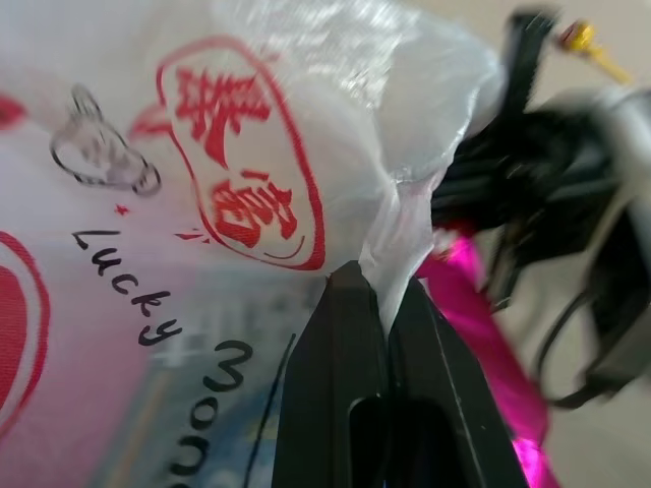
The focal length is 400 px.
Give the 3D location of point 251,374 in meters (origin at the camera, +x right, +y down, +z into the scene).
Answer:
(-0.017, 0.030, 0.092)

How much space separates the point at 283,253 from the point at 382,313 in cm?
4.3

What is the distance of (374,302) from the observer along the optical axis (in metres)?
0.07

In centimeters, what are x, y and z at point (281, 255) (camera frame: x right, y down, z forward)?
(-1.2, 0.3, 10.6)

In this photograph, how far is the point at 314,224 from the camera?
100 millimetres

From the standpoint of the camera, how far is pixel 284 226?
104mm

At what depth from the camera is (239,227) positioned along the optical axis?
0.11m

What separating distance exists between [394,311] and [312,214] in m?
0.04

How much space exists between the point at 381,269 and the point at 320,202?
0.03m

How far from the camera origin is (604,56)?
38.3 cm

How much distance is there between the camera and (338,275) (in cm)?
7.8

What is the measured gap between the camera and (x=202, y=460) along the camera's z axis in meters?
0.08

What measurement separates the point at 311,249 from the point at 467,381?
5.2 centimetres

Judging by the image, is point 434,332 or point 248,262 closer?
point 434,332

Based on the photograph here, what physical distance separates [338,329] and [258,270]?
4.8 centimetres

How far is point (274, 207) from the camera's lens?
0.346 feet

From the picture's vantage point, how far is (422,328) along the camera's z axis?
2.64 inches

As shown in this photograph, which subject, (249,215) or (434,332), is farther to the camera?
(249,215)

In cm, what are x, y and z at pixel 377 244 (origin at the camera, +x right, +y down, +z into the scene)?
(1.0, 0.0, 8.1)

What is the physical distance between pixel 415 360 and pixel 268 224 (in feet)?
0.19
